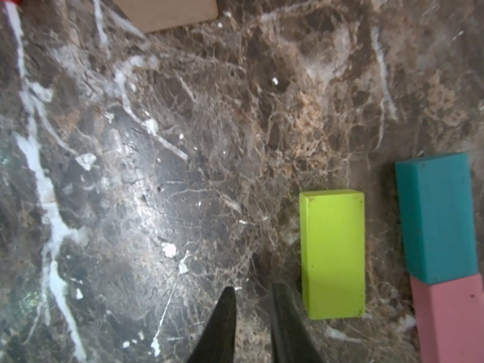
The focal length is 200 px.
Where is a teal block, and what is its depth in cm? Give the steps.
Position in the image: (435, 191)
Opposite edges: (431, 156), (444, 281)
Size in pixels = √((444 - 431)² + (281 - 156)²) = 126 px
Actual size ≈ 6.2 cm
Depth = focal length · actual size / size in pixels = 200 · 6.2 / 126 = 9.8 cm
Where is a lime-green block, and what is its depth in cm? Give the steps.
Position in the image: (330, 209)
Opposite edges: (331, 190), (335, 318)
Size in pixels = √((335 - 331)² + (318 - 190)²) = 128 px
Actual size ≈ 6.3 cm
Depth = focal length · actual size / size in pixels = 200 · 6.3 / 128 = 9.8 cm
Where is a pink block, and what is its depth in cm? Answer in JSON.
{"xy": [449, 304], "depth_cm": 10.8}
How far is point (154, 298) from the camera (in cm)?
11.8
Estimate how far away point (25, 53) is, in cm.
10.5
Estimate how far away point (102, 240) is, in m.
0.114
